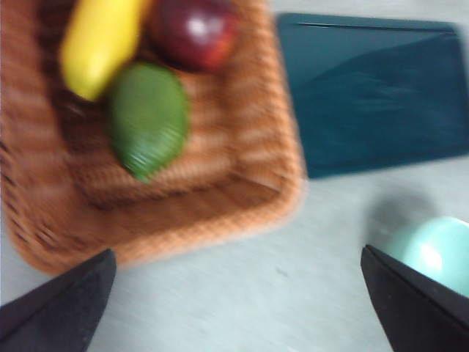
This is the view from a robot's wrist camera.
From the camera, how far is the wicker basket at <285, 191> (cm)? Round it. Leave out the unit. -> 26
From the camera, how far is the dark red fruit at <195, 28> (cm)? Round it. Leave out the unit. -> 24
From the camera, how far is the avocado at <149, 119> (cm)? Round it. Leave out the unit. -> 23
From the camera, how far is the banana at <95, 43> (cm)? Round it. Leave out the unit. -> 23
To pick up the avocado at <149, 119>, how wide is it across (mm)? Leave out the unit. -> 55
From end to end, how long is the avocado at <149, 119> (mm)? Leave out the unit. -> 82
